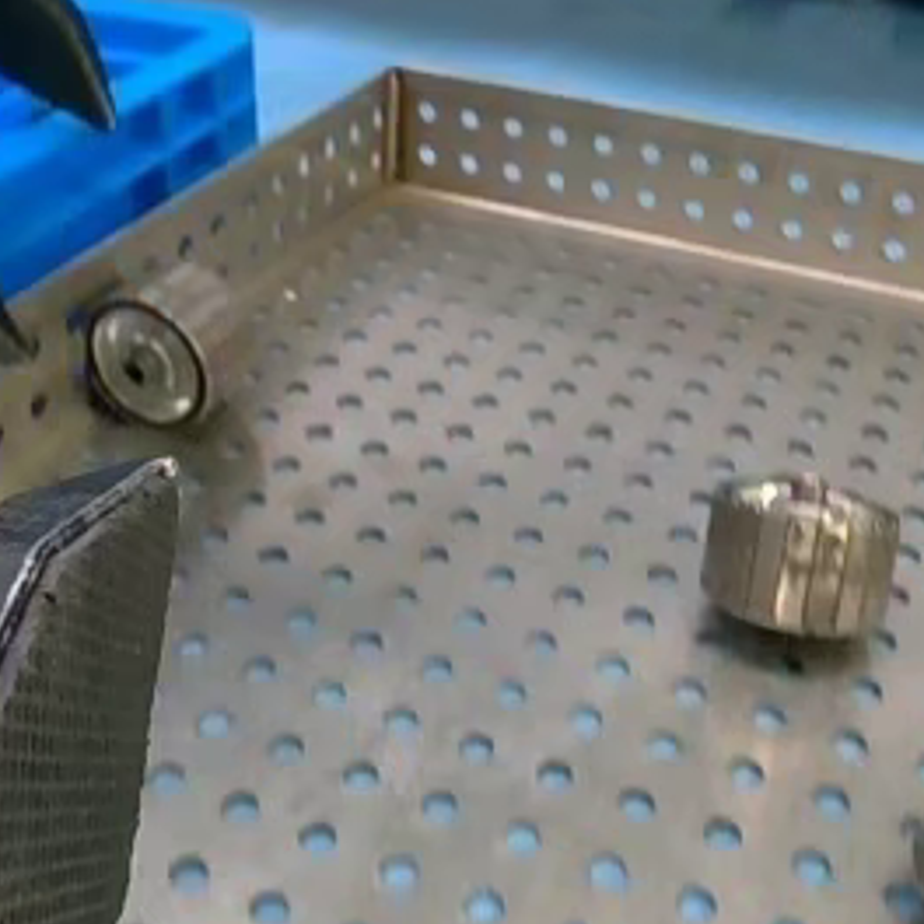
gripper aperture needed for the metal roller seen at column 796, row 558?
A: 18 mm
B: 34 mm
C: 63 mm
B
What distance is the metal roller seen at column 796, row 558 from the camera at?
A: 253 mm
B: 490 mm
A
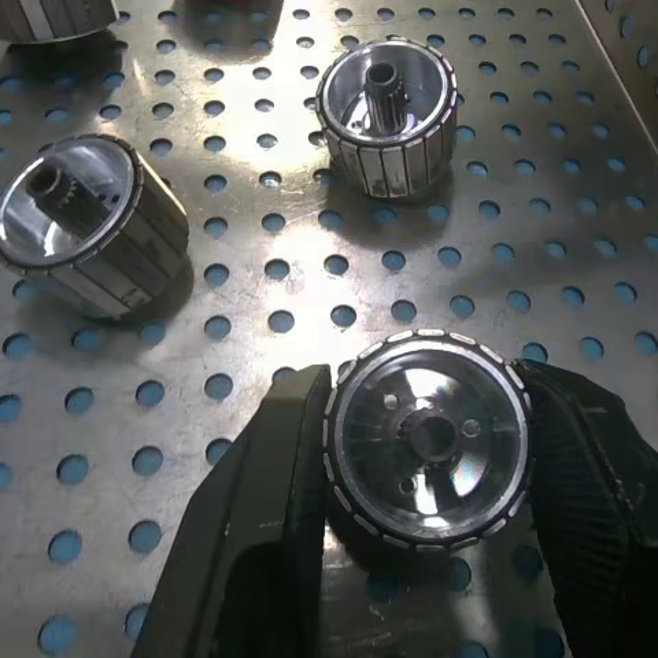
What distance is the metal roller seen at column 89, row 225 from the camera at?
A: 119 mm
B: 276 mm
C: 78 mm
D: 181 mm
A
